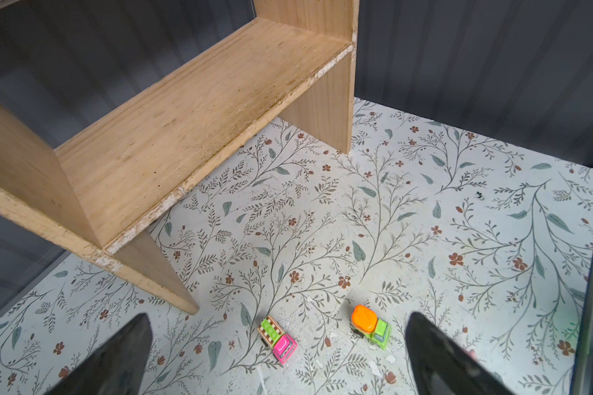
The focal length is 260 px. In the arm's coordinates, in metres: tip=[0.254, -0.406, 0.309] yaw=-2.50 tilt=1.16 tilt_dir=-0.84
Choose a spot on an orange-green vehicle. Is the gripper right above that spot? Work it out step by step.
Orange-green vehicle: at (367, 322)
Spot straight below the gripper: (323, 382)
Error right in the image ≈ 0.062 m
Error up in the image ≈ 0.053 m
Image right, in the arm's axes = (cos(yaw), sin(yaw)) = (cos(-2.50), sin(-2.50)) = (-0.801, -0.598)
Image up, in the arm's axes = (-sin(yaw), cos(yaw)) = (0.598, -0.801)
Move = error right × image right + error up × image up = 0.062 × (-0.801, -0.598) + 0.053 × (0.598, -0.801) = (-0.018, -0.080) m
Goal = tip + move = (0.254, -0.406) + (-0.018, -0.080) = (0.236, -0.486) m
Distance to move = √((-0.018)² + (-0.080)²) = 0.082 m
Lined up (within 0.02 m)? 0.082 ≥ 0.02, so no
